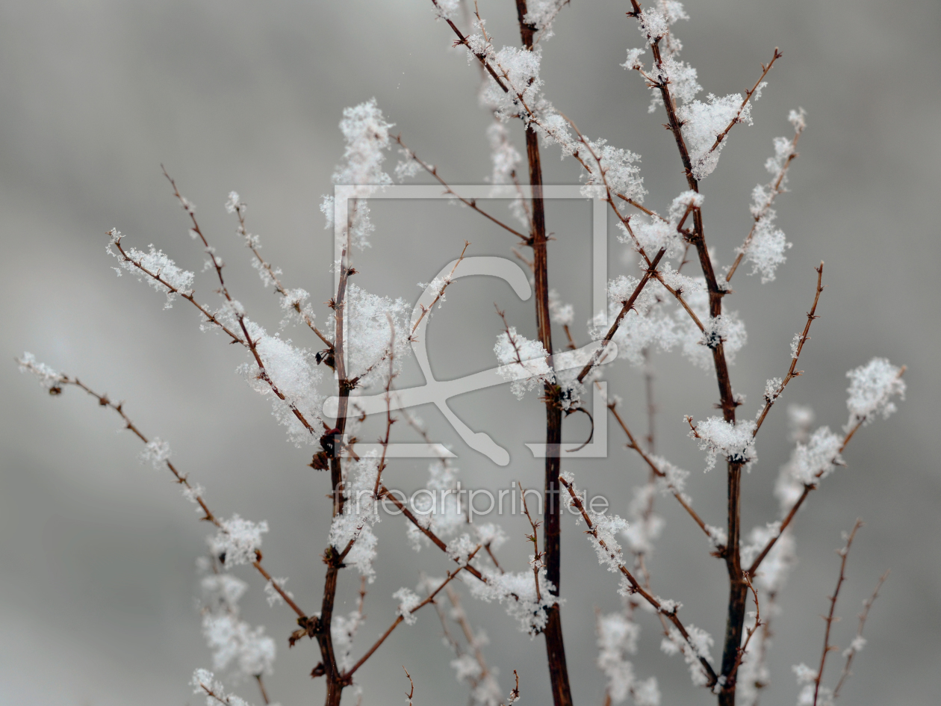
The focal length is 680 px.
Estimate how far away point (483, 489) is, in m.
0.289
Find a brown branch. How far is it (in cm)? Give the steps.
Pixel: (169, 467)
Edge pixels: (20, 359), (305, 614)
Size in the image = sqrt((305 - 20)**2 + (614 - 359)**2) = 382 px
Actual size ~ 11.0 cm
Depth = focal length * actual size / size in the image = 680 * 11.0 / 382 = 19.6 cm
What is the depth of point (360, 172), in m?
0.179
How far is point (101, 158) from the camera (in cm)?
29.2
